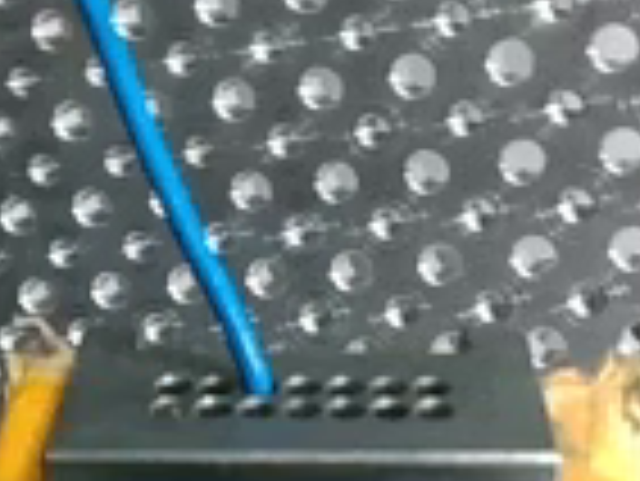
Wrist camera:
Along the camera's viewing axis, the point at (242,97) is 299 mm out.
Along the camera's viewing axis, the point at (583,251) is 279 mm out.
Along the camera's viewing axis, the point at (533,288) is 285 mm out.
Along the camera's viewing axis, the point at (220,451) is 106 mm out.
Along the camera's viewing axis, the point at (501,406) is 112 mm out.
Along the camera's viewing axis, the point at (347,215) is 295 mm out.
